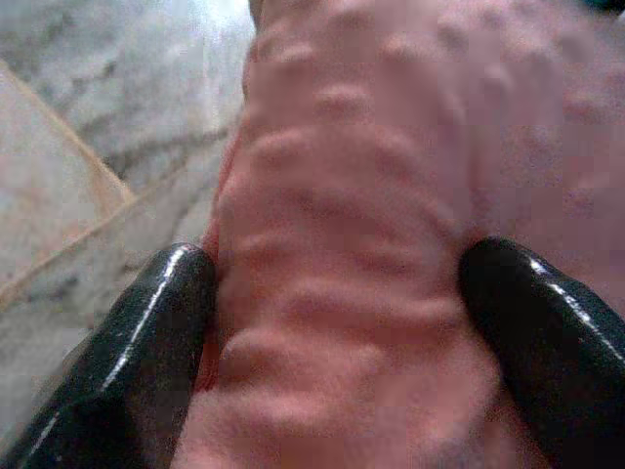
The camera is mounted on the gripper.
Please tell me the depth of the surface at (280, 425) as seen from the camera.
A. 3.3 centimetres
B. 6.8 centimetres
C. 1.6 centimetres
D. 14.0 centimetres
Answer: B.
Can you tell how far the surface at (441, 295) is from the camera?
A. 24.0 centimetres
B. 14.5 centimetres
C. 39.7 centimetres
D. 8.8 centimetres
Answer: D.
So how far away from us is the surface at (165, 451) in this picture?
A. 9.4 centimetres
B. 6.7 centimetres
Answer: B.
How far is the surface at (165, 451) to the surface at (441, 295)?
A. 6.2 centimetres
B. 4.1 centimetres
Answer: A.
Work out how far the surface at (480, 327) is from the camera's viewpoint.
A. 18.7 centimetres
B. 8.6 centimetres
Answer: B.
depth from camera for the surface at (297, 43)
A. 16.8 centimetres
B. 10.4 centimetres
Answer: B.
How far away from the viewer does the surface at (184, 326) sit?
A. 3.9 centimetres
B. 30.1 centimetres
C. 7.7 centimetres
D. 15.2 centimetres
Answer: C.
